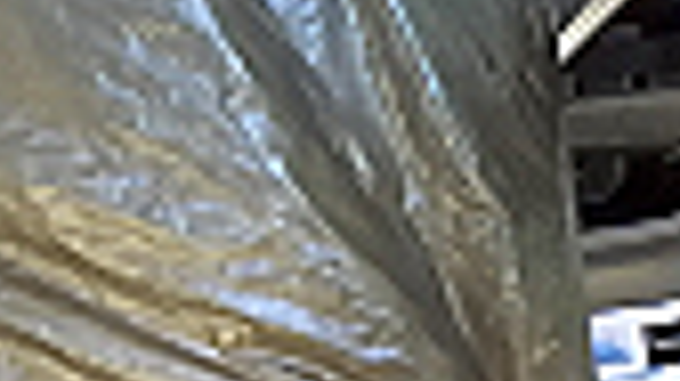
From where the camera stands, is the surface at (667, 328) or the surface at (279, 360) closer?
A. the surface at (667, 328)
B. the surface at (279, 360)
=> B
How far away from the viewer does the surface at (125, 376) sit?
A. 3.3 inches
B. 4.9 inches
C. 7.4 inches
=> B
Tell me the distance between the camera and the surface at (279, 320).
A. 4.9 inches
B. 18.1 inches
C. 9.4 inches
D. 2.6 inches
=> A
